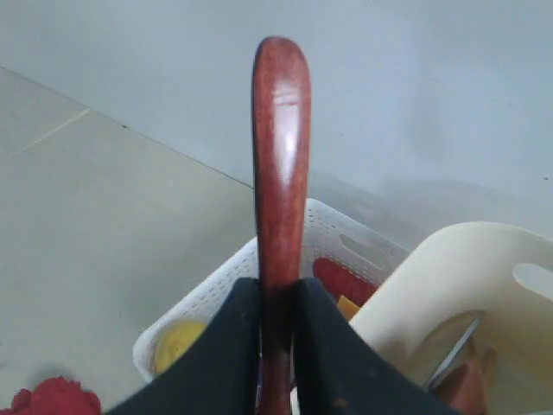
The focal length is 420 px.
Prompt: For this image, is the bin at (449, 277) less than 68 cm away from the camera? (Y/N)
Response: Y

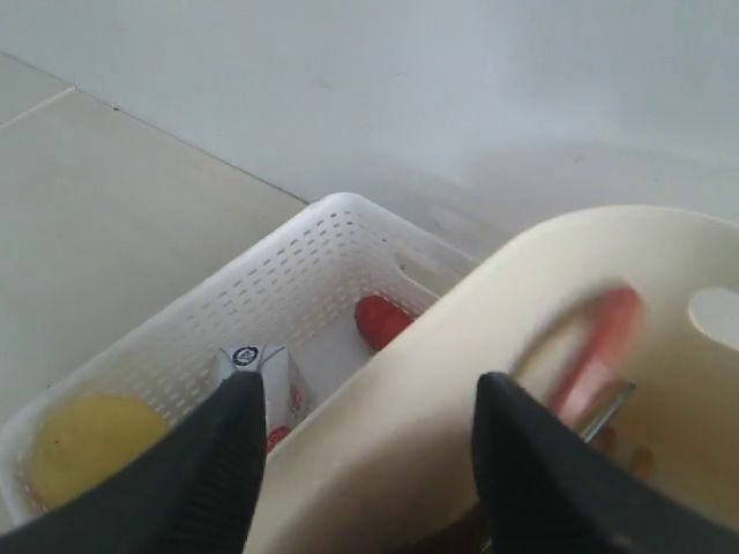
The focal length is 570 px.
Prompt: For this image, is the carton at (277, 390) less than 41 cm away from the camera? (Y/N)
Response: Y

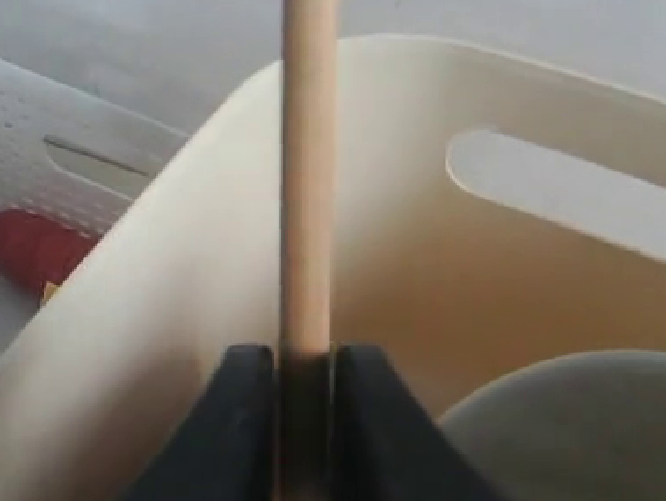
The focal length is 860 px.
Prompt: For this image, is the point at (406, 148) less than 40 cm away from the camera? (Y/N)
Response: Y

